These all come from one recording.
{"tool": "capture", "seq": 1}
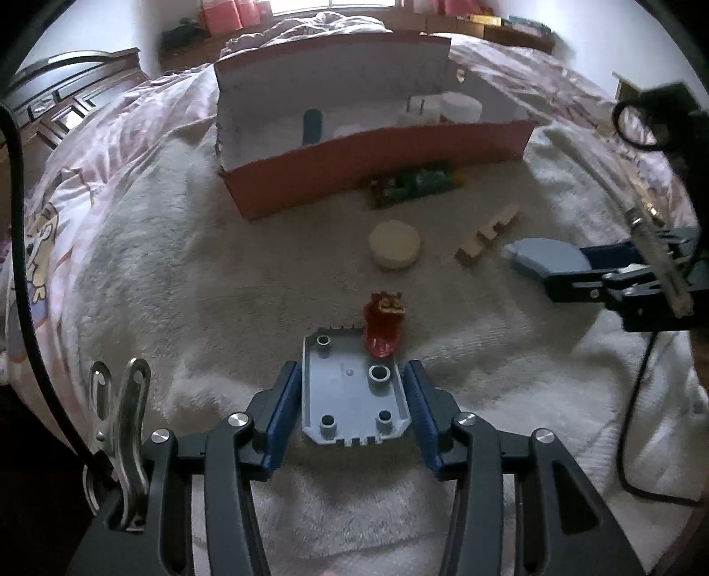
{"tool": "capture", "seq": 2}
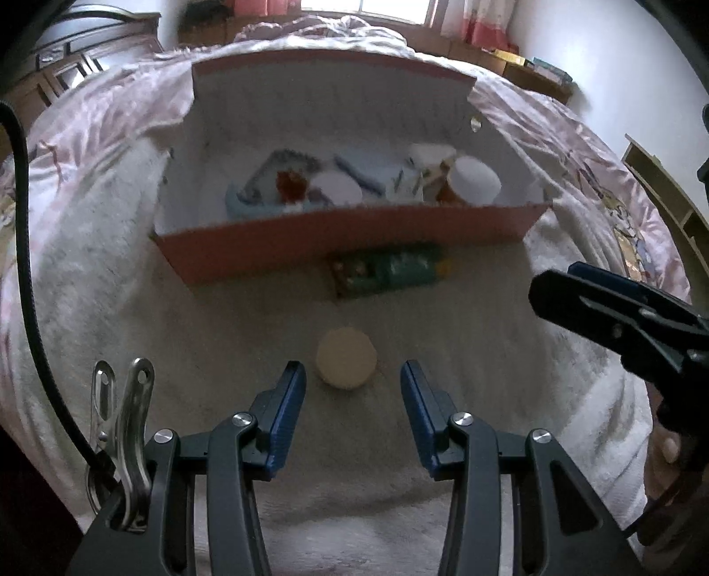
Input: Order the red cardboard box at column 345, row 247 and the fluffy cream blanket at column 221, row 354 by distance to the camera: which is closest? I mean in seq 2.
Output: fluffy cream blanket
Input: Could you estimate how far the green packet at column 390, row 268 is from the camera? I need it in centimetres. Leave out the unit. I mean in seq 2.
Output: 16.1
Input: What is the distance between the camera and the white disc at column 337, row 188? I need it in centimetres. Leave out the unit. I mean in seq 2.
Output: 17.8
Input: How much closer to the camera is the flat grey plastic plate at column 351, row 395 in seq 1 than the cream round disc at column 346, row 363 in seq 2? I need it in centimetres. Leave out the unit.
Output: 2.8
